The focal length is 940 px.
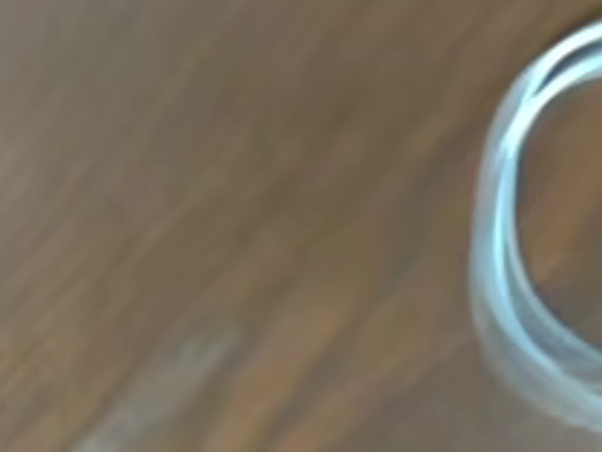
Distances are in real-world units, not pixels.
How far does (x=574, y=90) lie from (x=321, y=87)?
74 mm

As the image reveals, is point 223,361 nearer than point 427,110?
No

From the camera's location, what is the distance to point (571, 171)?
0.762 feet

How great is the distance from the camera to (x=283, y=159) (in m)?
0.279

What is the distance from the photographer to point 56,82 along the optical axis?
0.325 m

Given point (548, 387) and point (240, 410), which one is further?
point (240, 410)

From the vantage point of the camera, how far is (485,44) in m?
0.245

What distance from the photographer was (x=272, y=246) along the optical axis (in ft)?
0.926

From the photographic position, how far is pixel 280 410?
282 mm

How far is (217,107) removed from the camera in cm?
29.2

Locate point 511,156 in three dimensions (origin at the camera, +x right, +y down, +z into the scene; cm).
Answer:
(5.5, -1.8, 24.1)

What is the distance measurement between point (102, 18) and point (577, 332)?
178 millimetres

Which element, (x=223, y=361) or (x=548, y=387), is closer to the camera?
(x=548, y=387)

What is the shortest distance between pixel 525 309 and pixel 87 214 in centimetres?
15.0

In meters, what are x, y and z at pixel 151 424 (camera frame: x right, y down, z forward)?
(-0.046, 0.063, 0.308)

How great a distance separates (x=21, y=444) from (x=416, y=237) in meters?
0.165

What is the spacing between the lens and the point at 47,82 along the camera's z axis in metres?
0.327

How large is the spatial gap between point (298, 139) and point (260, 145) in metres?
0.013

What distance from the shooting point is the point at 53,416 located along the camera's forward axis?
0.330m

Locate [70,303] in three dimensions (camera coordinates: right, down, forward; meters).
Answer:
(-0.072, 0.026, 0.324)

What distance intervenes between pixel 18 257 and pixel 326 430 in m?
0.126
